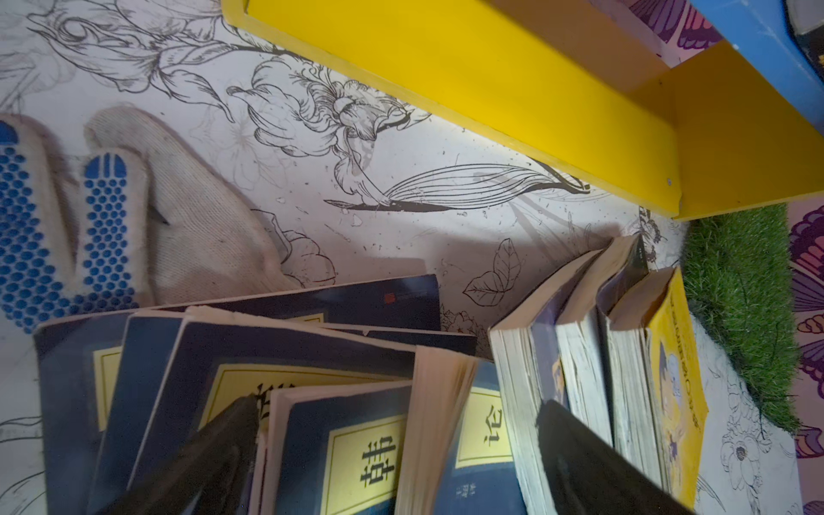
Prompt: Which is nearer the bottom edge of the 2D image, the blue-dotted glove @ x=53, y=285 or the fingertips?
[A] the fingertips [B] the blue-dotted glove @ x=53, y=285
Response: A

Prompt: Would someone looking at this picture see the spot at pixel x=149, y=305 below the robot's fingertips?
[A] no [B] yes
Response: A

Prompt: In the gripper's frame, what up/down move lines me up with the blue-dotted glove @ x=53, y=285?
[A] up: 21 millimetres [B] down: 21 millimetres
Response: A

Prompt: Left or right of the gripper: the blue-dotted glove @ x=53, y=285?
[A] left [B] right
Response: A

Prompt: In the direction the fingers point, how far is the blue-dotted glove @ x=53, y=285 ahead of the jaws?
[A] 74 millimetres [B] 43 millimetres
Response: B

